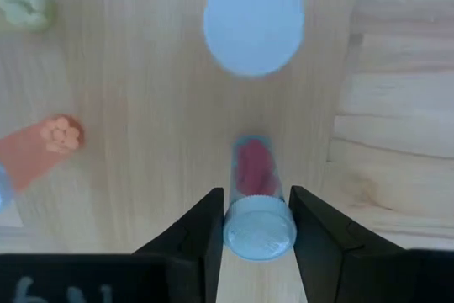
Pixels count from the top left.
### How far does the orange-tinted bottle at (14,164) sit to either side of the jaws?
left 101 mm

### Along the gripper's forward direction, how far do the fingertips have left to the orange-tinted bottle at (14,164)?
about 9 mm

